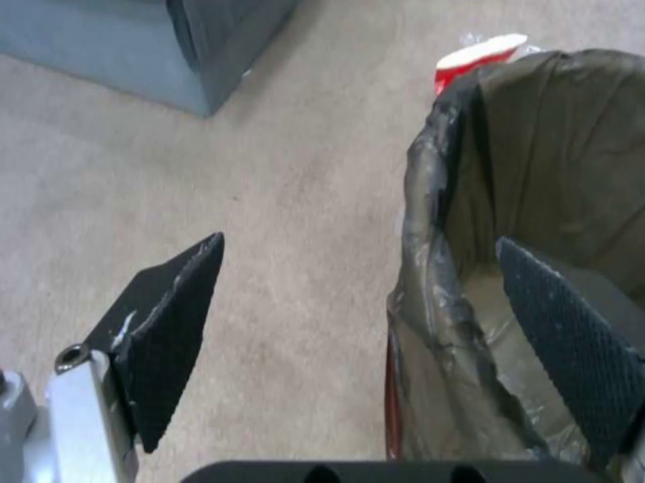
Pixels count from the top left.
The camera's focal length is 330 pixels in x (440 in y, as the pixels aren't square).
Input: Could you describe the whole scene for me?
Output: The camera looks down past two dark, textured gripper fingers at a light, beige-grey floor. On the right is an open bin lined with a dark, translucent plastic bag, with a red and white item partly visible behind it. A blue-grey object with a flat side sits at the top left.
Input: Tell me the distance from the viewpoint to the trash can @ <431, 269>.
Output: 15.0 cm
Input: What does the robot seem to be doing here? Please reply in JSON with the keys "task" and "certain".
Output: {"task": "working with an open gripper at a lined bin, perhaps dropping something in or getting ready to grasp its rim", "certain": false}
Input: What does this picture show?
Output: It shows an open robot gripper over a bin lined with a dark plastic bag, with one finger over the bin's opening and the other over the floor beside it.
